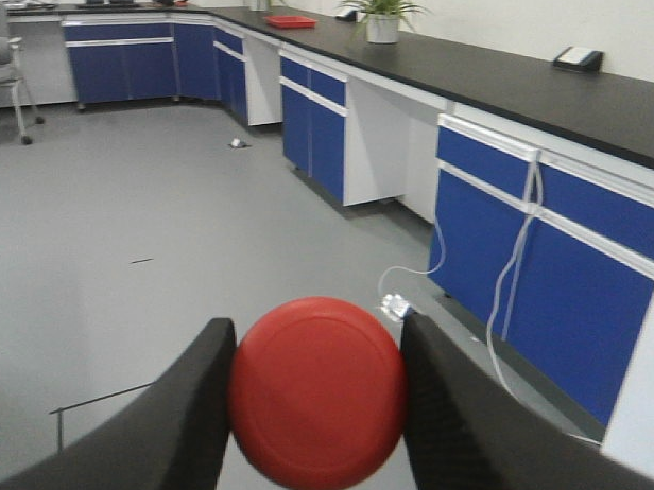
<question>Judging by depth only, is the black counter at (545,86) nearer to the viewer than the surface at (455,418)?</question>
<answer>No</answer>
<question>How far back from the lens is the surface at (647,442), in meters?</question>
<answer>1.060 m</answer>
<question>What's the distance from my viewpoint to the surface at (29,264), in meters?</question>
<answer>2.042 m</answer>
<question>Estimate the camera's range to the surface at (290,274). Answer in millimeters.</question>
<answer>2022 mm</answer>
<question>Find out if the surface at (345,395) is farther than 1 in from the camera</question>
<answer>Yes</answer>
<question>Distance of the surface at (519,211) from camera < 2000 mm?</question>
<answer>Yes</answer>
